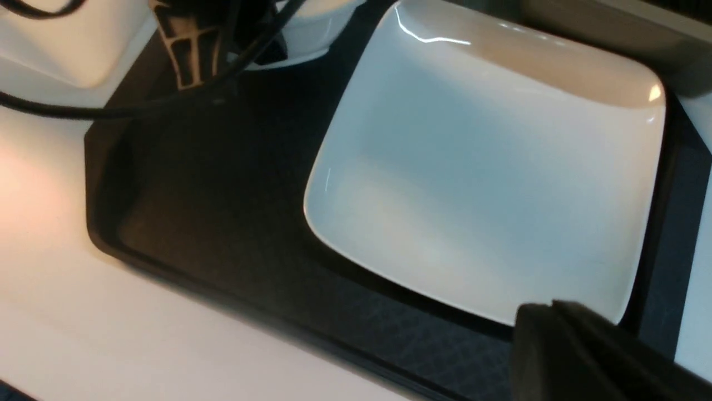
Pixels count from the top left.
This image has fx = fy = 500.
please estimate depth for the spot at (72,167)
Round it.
0.40 m from the camera.
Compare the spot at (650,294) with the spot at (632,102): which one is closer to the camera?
The spot at (650,294) is closer.
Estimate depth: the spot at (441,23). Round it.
The spot at (441,23) sits about 0.43 m away.
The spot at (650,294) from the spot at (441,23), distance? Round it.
About 0.26 m, straight-line.
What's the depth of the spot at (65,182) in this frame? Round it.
0.40 m.
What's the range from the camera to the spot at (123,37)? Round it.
Close to 0.42 m.
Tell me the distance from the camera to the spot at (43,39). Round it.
0.36 m, roughly.
